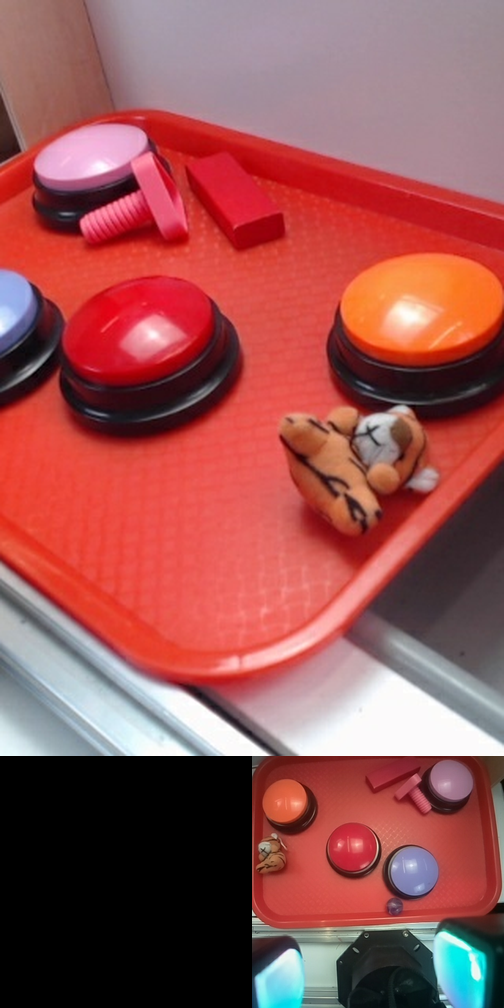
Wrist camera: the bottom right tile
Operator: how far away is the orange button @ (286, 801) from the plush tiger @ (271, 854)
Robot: 3.3 inches
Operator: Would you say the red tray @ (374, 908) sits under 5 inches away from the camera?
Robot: no
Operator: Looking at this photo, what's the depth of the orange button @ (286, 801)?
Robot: 10.0 inches
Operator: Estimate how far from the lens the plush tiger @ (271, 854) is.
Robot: 10.0 inches
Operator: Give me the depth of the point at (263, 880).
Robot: 11.1 inches
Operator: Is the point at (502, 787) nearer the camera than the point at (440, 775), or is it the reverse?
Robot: the point at (440, 775)
